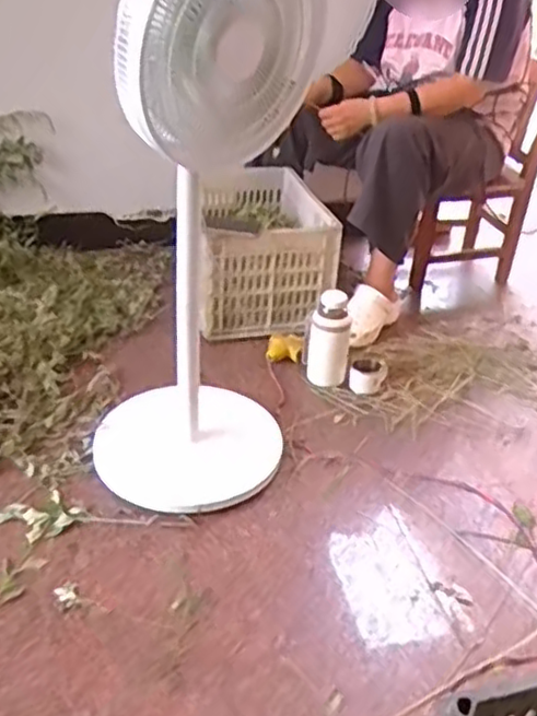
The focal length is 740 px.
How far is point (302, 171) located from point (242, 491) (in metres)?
1.188

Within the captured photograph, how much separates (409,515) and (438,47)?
4.248 ft

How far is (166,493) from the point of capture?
1371 millimetres

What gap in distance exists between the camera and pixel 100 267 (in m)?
2.180

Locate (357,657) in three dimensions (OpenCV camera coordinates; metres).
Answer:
(0.128, 0.434, 1.105)

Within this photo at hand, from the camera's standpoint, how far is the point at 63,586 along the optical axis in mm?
1180

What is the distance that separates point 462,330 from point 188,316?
3.209 feet

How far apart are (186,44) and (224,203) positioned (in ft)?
3.856

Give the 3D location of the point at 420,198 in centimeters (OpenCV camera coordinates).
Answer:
(37.7, -39.7, 183.5)

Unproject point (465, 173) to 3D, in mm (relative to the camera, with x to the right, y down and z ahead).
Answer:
(526, -494, 1974)

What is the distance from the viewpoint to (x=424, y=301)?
2385 mm

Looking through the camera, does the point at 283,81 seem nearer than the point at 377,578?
Yes

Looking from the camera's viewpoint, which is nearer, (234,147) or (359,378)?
(234,147)

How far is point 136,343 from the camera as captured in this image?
1854mm

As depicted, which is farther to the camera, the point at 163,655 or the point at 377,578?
the point at 377,578

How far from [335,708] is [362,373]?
0.834m

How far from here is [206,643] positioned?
3.655ft

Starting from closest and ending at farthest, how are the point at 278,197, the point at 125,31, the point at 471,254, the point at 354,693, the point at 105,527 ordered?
the point at 125,31 → the point at 354,693 → the point at 105,527 → the point at 278,197 → the point at 471,254

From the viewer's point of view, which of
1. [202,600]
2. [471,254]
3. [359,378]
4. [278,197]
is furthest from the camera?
[471,254]

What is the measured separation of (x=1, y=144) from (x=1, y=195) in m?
0.155

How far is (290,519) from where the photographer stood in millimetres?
1356

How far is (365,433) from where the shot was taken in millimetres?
1604

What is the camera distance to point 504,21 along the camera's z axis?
1800 mm
